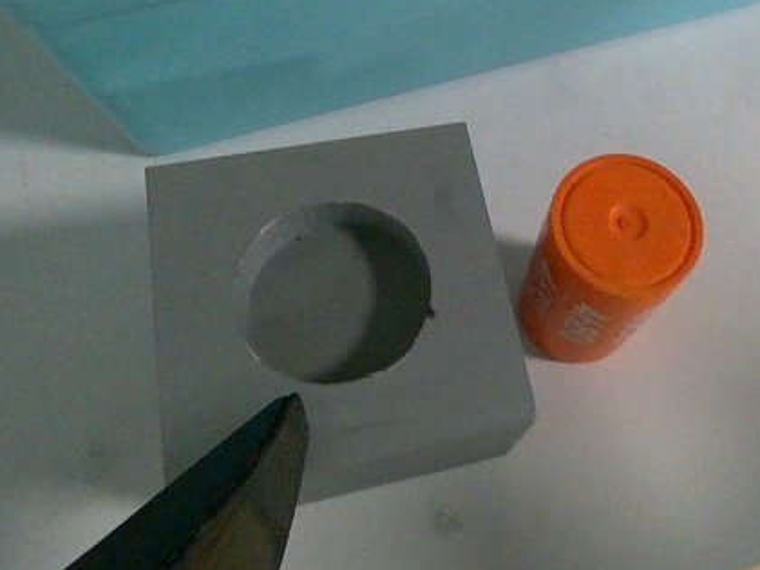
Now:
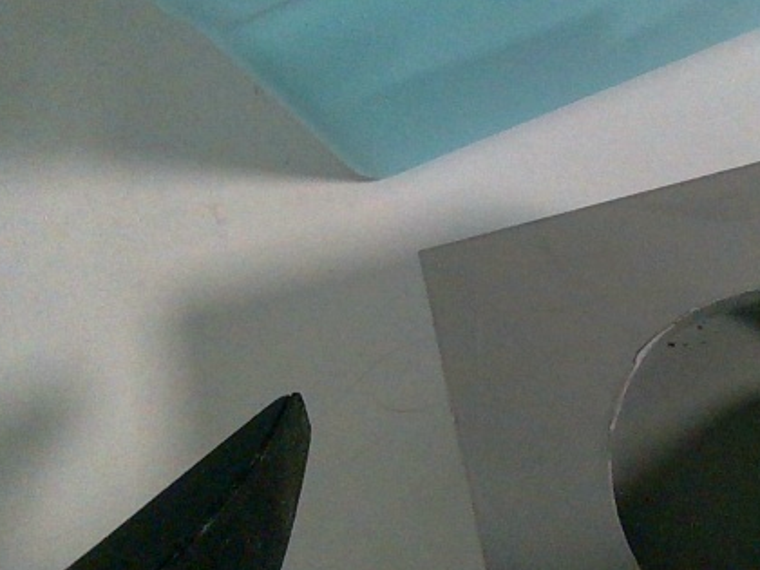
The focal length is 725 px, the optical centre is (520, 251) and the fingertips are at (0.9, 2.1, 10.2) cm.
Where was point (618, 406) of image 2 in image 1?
[245, 253]
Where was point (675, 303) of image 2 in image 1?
[286, 204]
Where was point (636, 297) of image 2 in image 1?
[265, 200]
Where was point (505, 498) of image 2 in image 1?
[171, 297]
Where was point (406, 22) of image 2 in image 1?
[169, 44]
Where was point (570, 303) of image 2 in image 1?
[229, 200]
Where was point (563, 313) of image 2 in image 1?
[224, 205]
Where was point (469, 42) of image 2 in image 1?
[215, 63]
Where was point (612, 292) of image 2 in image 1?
[255, 197]
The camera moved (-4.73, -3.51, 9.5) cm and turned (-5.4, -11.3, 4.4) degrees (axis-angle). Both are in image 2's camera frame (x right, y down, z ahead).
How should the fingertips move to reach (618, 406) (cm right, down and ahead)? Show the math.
In image 1: (245, 253)
Lens distortion: small
Without the rotation = (245, 253) rotated by (5.4, 11.3, -4.4) degrees = (397, 201)
Parallax in x = 397 - 618 = -221 px
Pixels from centre = 397 - 520 = -123 px
Depth = (focal length * move right - pixels from centre * move ahead) / parallax = (725 * (-4.73) - (-123) * 9.5) / (-221) = (-3429.25 - (-1168.5)) / (-221) = -2260.75 / (-221) = 10.2 cm
Right of the camera = (x - centre x) * depth / focal length = (618 - 520) * 10.2 / 725 = 1.4 cm
Down from the camera = (y - centre y) * depth / focal length = (406 - 251) * 10.2 / 725 = 2.2 cm
From the fingertips = (right, down, depth) - fingertips = (1.4, 2.2, 10.2) - (0.9, 2.1, 10.2) = (0.5, 0.1, 0.0) cm
Between the fingers? yes
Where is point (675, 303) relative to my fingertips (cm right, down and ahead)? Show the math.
In image 1: (286, 204)
Lens distortion: small
Without the rotation = (286, 204) rotated by (5.4, 11.3, -4.4) degrees = (429, 150)
Parallax in x = 429 - 675 = -246 px
Pixels from centre = 429 - 520 = -91 px
Depth = (focal length * move right - pixels from centre * move ahead) / parallax = (725 * (-4.73) - (-91) * 9.5) / (-246) = (-3429.25 - (-864.5)) / (-246) = -2564.75 / (-246) = 10.4 cm
Right of the camera = (x - centre x) * depth / focal length = (675 - 520) * 10.4 / 725 = 2.2 cm
Down from the camera = (y - centre y) * depth / focal length = (303 - 251) * 10.4 / 725 = 0.7 cm
From the fingertips = (right, down, depth) - fingertips = (2.2, 0.7, 10.4) - (0.9, 2.1, 10.2) = (1.3, -1.4, 0.2) cm
Between the fingers? maybe
